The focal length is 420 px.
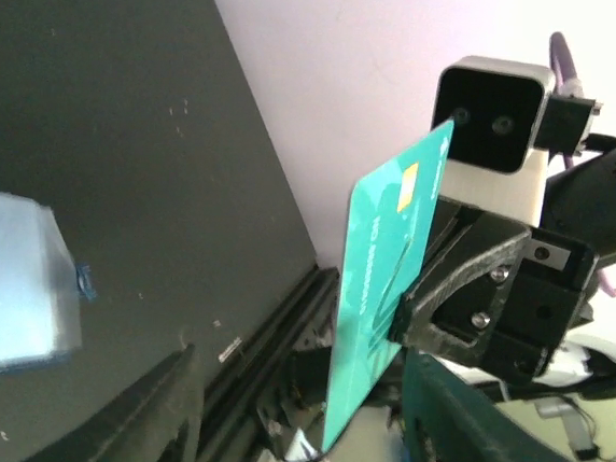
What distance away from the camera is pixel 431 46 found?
66.2 centimetres

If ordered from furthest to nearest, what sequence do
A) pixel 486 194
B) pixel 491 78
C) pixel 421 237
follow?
pixel 486 194
pixel 491 78
pixel 421 237

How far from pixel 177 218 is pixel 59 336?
17.7cm

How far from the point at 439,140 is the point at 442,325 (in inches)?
4.02

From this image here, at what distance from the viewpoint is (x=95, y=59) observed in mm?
367

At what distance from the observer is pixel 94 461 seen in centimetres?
5.3

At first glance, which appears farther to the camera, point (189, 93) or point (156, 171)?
point (189, 93)

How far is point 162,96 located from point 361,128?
0.369 meters

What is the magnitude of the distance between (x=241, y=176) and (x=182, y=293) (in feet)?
0.738

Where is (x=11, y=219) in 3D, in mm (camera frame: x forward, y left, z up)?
(240, 173, 7)

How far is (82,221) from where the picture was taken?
0.994 ft

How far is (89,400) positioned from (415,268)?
0.238m

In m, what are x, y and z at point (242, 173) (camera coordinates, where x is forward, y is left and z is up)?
(0.562, 0.087, 0.076)

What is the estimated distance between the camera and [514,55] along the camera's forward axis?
2.080ft

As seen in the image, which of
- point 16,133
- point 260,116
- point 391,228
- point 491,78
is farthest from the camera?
point 260,116

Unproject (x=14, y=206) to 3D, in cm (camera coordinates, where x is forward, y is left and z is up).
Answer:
(24.4, 17.4, 1.5)

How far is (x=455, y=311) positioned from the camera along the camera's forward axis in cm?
17.8

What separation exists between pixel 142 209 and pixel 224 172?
0.168 metres

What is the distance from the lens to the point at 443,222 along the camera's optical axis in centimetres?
17.6

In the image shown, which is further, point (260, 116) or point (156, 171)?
point (260, 116)

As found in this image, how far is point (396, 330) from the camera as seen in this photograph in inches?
5.11

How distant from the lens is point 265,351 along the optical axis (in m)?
0.474

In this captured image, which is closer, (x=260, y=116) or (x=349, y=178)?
(x=260, y=116)
